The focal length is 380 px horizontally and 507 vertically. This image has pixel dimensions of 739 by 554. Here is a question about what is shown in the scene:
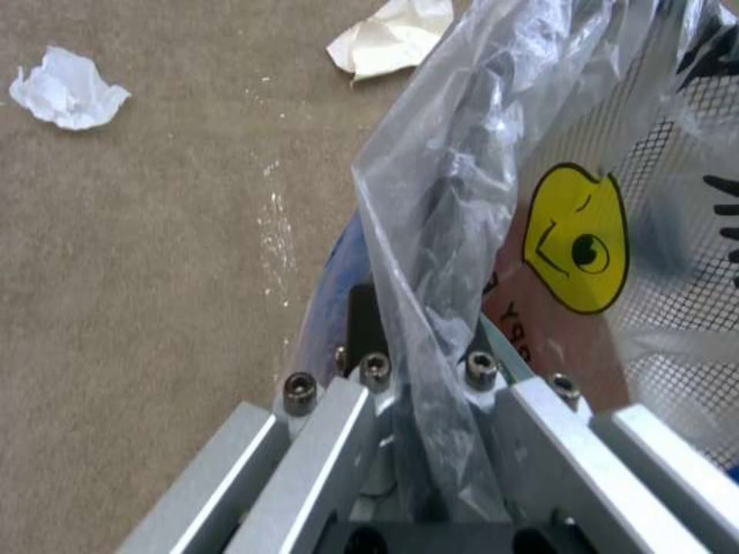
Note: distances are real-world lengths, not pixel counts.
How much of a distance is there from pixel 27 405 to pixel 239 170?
0.289 m

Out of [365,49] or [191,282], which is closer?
[191,282]

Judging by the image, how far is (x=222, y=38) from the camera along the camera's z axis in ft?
1.863

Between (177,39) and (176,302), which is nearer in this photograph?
(176,302)

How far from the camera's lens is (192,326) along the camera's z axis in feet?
1.376

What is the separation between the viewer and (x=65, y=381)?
368 millimetres

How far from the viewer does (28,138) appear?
433mm

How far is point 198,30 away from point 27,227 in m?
0.305

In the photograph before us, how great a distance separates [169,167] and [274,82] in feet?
0.609

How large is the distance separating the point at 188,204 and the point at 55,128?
16.6 cm

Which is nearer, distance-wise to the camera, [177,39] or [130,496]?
[130,496]

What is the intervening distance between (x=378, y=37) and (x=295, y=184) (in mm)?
246

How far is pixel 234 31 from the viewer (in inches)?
22.81

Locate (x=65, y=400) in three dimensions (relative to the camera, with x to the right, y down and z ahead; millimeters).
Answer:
(-293, 92, 363)

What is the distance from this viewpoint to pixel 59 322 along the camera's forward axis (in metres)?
0.382

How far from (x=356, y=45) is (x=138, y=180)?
1.154ft

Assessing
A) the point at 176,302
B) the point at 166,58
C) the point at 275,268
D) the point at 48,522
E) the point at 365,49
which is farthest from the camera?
the point at 365,49

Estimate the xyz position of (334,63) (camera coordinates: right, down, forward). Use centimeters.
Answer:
(-5.4, -26.0, 61.7)

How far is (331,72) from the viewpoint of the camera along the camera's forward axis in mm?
609

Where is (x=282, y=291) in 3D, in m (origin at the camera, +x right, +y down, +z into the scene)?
(-0.104, 0.015, 0.464)

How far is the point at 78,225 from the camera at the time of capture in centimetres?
41.8

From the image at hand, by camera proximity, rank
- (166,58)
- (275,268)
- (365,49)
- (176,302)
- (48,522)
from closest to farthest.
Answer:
(48,522) → (176,302) → (275,268) → (166,58) → (365,49)

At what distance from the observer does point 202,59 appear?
1.782ft
